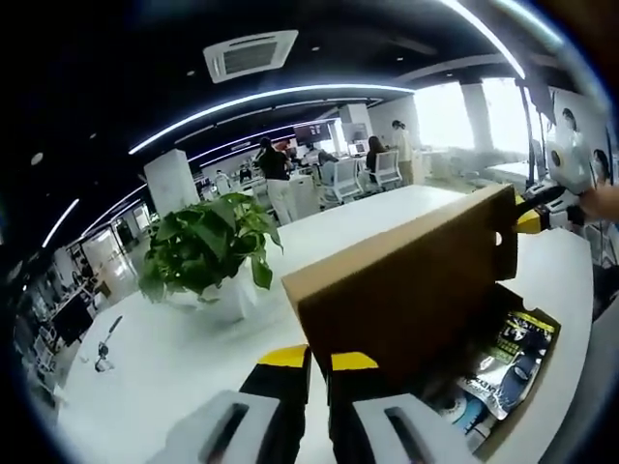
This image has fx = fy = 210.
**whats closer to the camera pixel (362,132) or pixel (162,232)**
pixel (162,232)

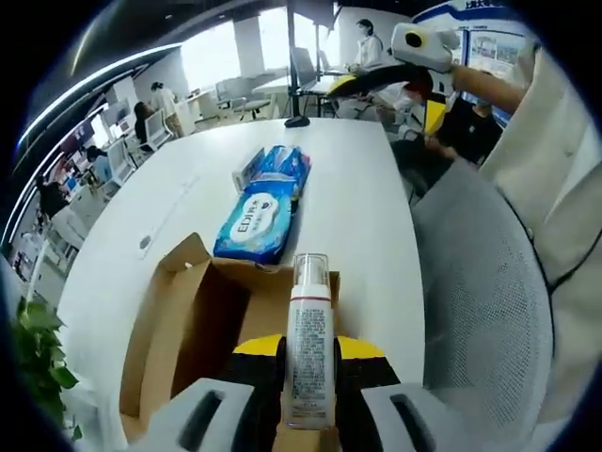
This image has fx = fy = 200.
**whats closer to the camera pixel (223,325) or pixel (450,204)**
pixel (223,325)

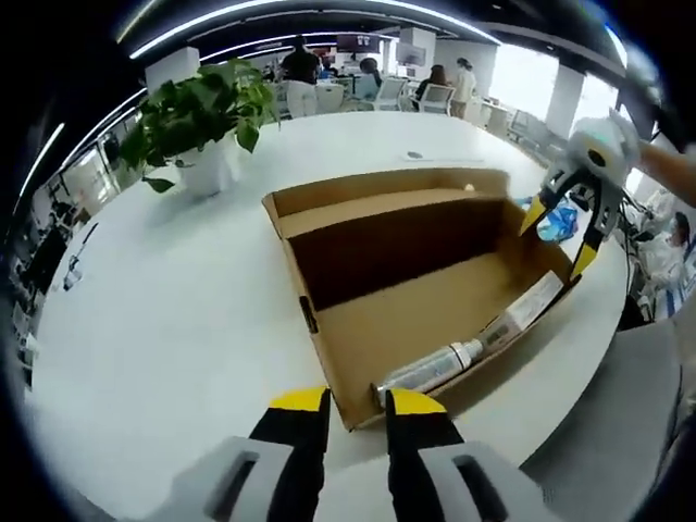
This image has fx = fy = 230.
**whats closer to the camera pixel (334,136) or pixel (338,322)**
pixel (338,322)

